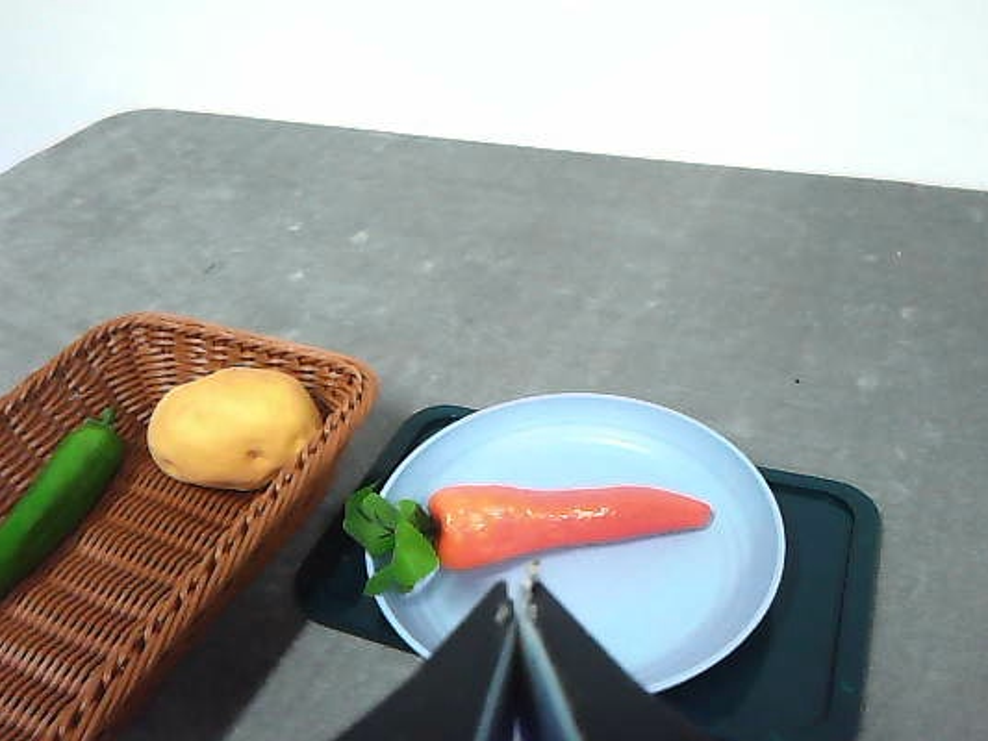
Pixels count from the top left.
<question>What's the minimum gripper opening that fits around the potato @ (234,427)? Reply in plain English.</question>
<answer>The physical width of the potato @ (234,427) comes out to 0.09 m.</answer>
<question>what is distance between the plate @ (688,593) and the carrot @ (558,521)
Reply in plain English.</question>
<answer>The Euclidean distance from the plate @ (688,593) to the carrot @ (558,521) measures 0.07 m.</answer>
